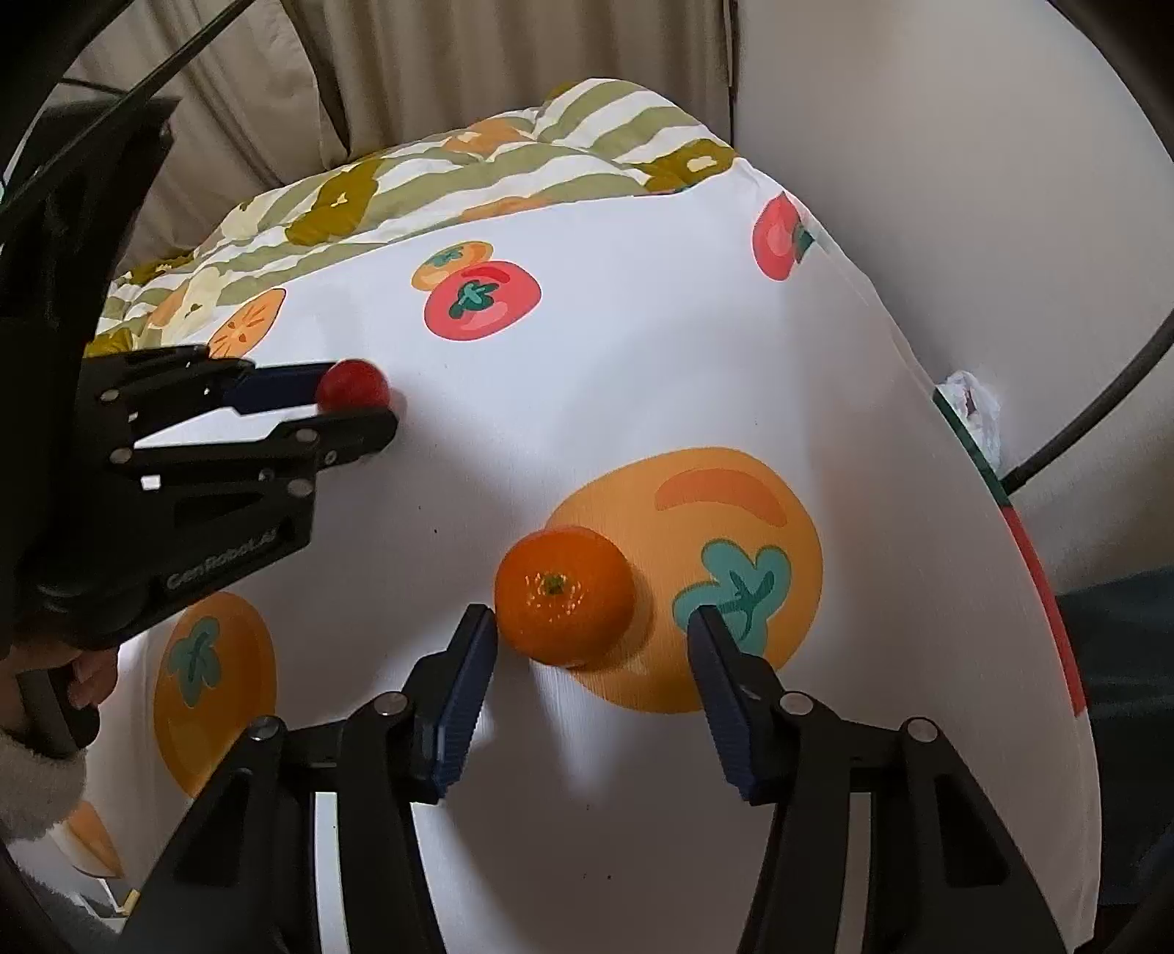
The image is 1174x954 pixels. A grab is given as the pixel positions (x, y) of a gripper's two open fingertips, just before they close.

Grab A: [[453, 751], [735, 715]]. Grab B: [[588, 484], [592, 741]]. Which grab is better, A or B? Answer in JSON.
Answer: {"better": "B", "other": "misses"}

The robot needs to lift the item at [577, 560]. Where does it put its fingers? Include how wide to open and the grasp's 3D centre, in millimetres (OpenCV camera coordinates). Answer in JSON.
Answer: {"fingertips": [[478, 658], [659, 552]], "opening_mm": 60, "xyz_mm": [-5, 29, 124]}

